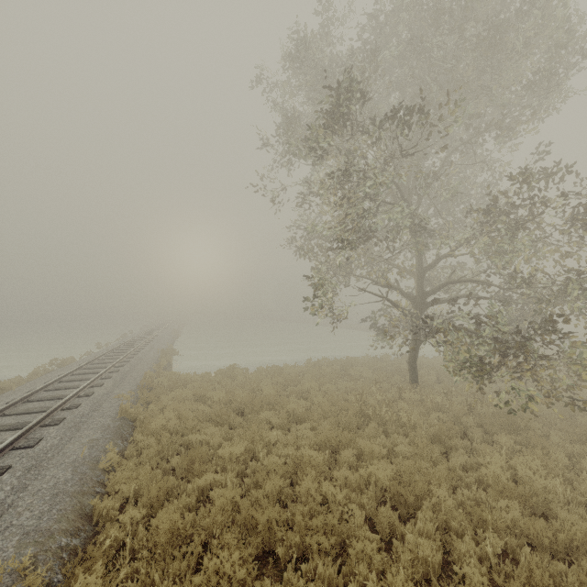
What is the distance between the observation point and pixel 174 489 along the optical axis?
20.6 feet

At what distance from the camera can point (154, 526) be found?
15.4 feet

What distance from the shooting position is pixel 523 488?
18.2ft

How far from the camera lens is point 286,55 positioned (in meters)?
11.6

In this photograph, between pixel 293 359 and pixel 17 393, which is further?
pixel 293 359

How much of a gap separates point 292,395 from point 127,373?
9012 millimetres

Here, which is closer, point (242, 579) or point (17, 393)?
point (242, 579)

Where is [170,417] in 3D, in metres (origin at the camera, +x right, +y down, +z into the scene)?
(-3.99, 4.02, 9.48)

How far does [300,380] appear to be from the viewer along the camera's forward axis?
46.3 feet

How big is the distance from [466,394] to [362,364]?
6.45 metres

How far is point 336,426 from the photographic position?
888 centimetres

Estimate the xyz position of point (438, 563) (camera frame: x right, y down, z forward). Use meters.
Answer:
(2.16, 4.01, 4.36)

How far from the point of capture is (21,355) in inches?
1096

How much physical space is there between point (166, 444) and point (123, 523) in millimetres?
2201

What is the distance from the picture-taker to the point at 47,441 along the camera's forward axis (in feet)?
24.1

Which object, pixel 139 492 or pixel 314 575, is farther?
pixel 139 492

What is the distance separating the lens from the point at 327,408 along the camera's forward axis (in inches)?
388

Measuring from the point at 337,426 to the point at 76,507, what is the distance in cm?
681

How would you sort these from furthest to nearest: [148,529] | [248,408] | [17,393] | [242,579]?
[17,393]
[248,408]
[148,529]
[242,579]

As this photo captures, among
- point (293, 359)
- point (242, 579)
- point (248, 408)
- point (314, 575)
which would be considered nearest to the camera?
point (242, 579)

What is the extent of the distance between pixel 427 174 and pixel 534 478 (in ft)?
30.4

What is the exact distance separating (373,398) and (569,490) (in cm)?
584
